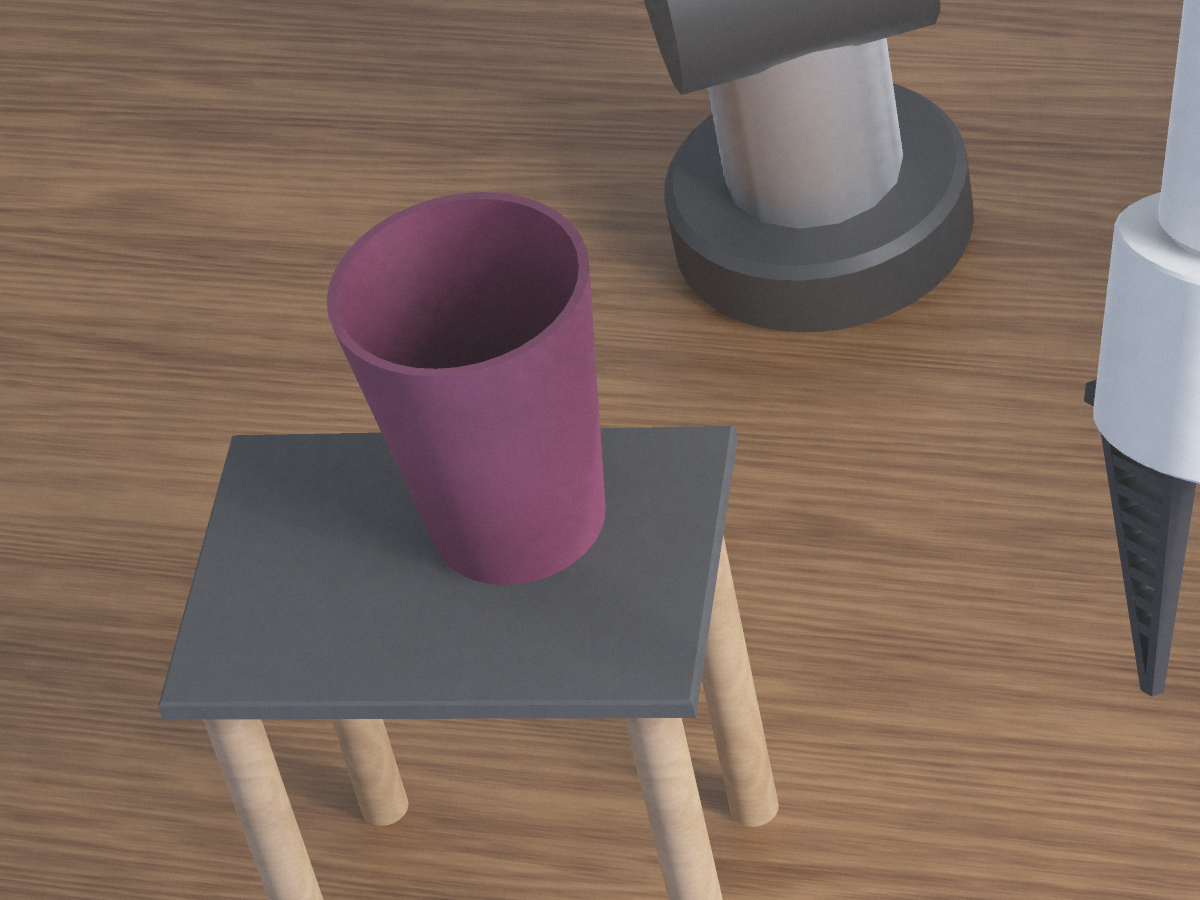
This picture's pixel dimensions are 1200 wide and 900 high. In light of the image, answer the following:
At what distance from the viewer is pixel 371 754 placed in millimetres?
1315

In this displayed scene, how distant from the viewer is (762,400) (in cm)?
145.7

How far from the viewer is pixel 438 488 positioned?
1137mm

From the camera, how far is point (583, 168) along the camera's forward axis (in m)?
1.567

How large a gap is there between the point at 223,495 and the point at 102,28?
51.7cm

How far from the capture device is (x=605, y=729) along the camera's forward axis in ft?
4.446

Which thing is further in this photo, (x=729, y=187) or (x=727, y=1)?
(x=729, y=187)

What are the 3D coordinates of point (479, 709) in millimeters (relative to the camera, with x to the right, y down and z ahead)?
(-35, 76, 1139)

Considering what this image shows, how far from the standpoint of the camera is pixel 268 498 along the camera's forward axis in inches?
47.70

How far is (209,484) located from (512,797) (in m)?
0.208

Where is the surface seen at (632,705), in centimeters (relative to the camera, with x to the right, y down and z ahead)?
(0.9, 7.4, 112.9)

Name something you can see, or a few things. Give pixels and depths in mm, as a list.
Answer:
- cup [495, 420]: 1107 mm

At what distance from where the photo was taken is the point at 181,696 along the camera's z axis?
115.9 centimetres

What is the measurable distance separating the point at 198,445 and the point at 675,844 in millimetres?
378

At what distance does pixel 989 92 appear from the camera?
61.36 inches

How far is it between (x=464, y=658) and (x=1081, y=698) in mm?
274

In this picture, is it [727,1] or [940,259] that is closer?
[727,1]

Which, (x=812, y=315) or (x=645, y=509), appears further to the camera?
(x=812, y=315)
